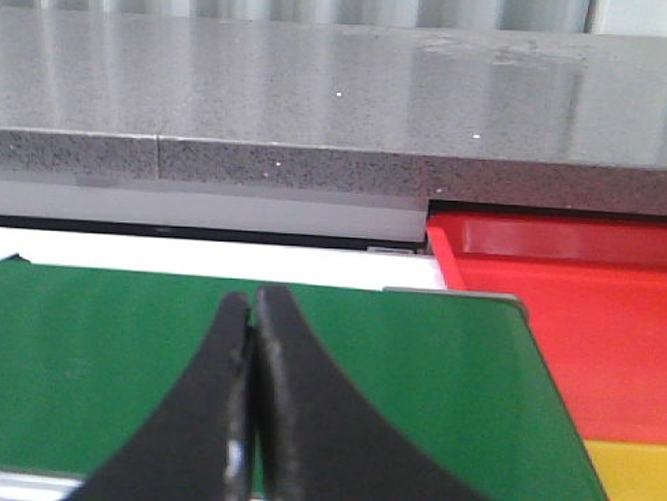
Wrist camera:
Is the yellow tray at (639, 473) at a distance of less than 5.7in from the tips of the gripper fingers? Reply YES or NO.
NO
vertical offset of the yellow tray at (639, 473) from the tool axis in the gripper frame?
down by 7.1in
